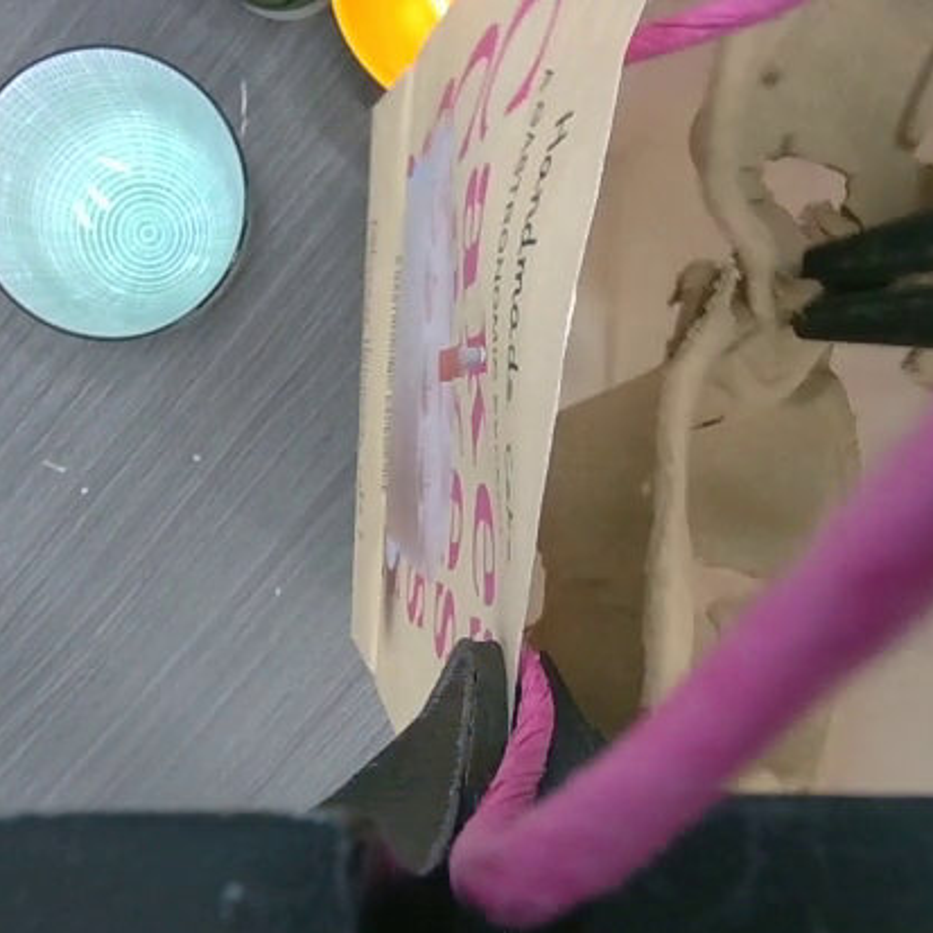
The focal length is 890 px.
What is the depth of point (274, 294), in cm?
40.7
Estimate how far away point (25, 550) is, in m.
0.419
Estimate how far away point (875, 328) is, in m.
0.139
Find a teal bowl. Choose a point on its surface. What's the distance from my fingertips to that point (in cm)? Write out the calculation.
Where the fingertips would meet: pixel (503, 656), depth ≈ 14.9 cm
Teal bowl: pixel (105, 193), depth ≈ 38.4 cm
Forward = object depth - fingertip depth = 38.4 - 14.9 = 23.5 cm
Right of the fingertips ≈ -17.9 cm
Down from the fingertips ≈ -17.3 cm
Distance = √(forward² + right² + down²) = √(23.5² + (-17.9)² + (-17.3)²) = 34.2 cm
